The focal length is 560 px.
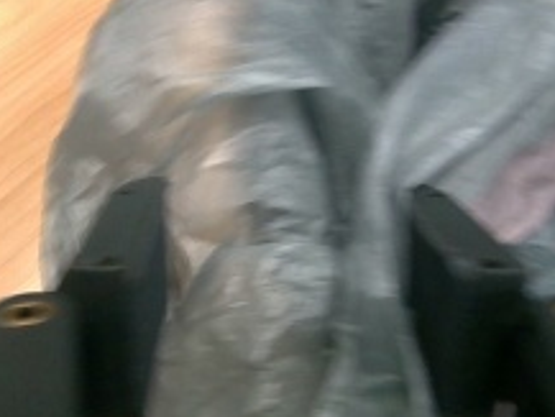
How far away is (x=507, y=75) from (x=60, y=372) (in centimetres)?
11.7

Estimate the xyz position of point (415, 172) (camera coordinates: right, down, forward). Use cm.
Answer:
(2.8, -0.7, 11.5)

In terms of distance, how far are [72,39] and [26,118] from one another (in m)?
0.082

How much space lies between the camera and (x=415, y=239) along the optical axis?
0.094 metres

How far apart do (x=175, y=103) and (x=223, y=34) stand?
24 mm

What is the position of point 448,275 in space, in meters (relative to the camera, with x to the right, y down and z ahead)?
(0.024, 0.010, 0.080)

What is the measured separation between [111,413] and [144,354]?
0.033ft

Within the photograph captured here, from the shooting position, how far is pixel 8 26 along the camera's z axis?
1.407 feet

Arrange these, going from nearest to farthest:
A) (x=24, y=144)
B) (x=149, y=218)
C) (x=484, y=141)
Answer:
1. (x=149, y=218)
2. (x=484, y=141)
3. (x=24, y=144)

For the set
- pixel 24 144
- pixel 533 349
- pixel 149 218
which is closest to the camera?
pixel 533 349

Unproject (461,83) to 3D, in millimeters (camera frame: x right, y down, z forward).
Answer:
(42, -28, 131)

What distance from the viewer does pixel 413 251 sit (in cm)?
9.5

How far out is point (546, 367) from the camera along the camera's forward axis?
69mm

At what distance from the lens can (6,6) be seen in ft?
1.434

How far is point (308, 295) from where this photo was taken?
0.336ft

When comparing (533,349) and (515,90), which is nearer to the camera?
(533,349)

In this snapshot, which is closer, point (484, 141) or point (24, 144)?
point (484, 141)

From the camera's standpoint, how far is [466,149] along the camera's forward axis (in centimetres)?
12.2

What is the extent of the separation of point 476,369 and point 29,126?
0.387 meters

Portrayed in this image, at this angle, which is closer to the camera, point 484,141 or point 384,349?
point 384,349

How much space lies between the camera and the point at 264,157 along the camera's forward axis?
12.1cm

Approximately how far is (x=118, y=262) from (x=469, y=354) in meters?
0.052

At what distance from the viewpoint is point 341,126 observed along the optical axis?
129 mm
